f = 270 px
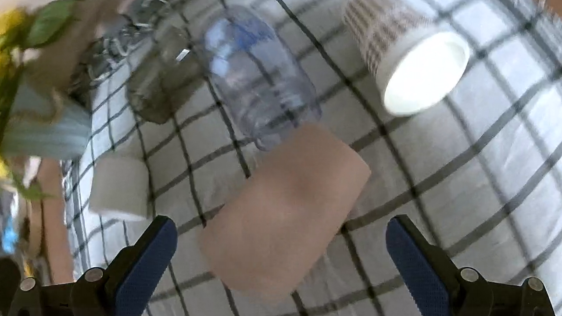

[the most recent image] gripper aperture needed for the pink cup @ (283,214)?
It measures about 2.6 inches.

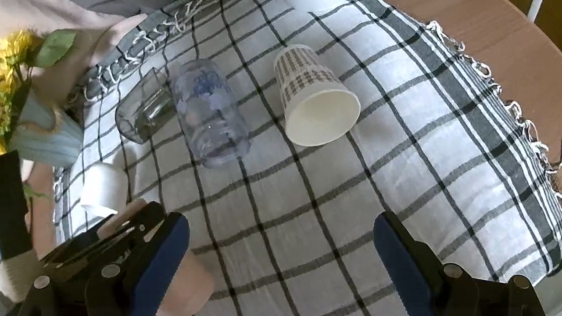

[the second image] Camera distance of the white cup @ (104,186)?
That's 11.6 inches.

